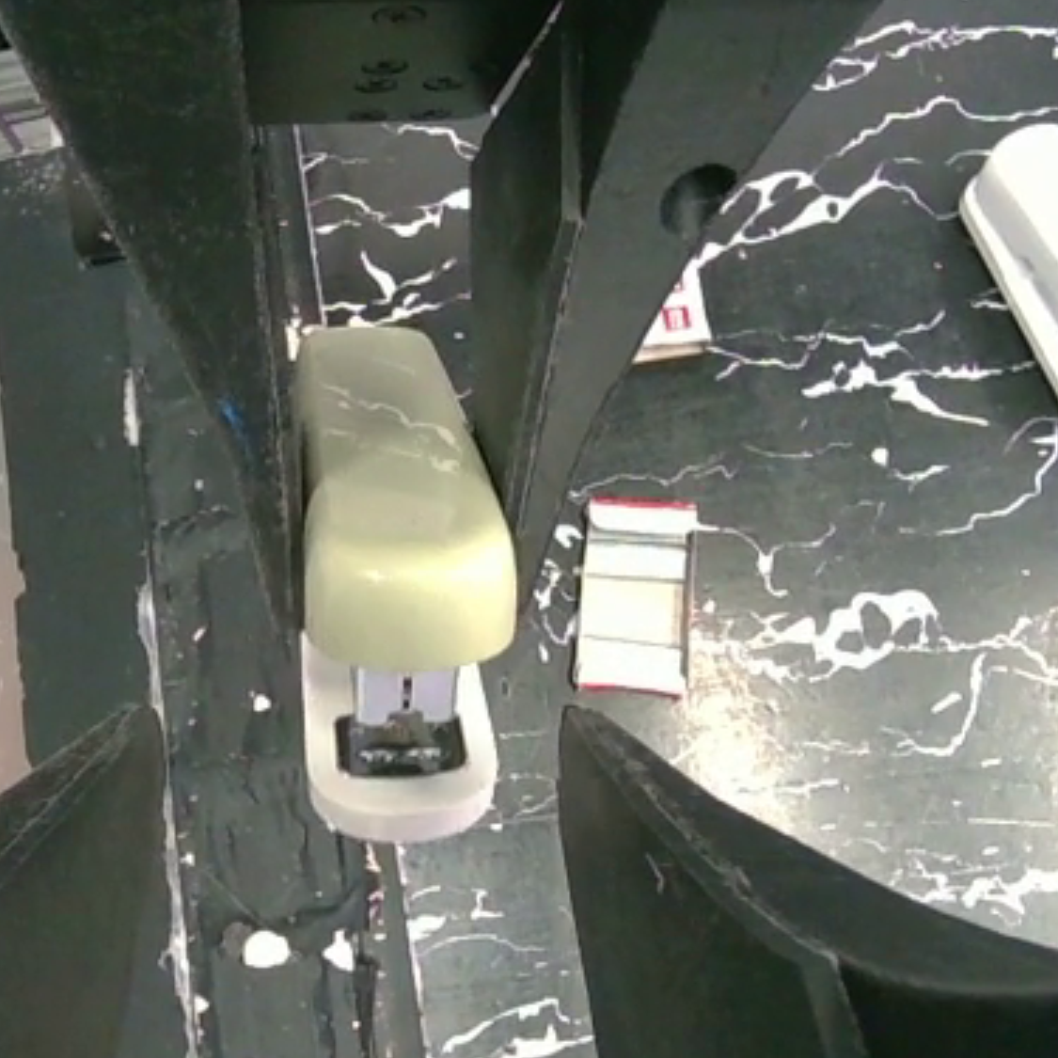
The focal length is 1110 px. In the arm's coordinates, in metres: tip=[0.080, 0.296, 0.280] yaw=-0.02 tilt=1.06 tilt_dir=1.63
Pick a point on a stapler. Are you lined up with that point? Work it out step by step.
Stapler: pixel (407, 534)
Going straight down, the gripper lands at: (375, 740)
Error right in the image ≈ 0.007 m
Error up in the image ≈ 0.025 m
Image right, in the arm's axes = (cos(yaw), sin(yaw)) = (cos(-0.02), sin(-0.02)) = (1.000, -0.020)
Image up, in the arm's axes = (-sin(yaw), cos(yaw)) = (0.020, 1.000)
Move = error right × image right + error up × image up = 0.007 × (1.000, -0.020) + 0.025 × (0.020, 1.000) = (0.007, 0.025) m
Target = tip + move = (0.080, 0.296) + (0.007, 0.025) = (0.087, 0.321) m
Length of the move = √(0.007² + 0.025²) = 0.026 m
Lined up (within 0.02 m)? 0.026 ≥ 0.02, so no
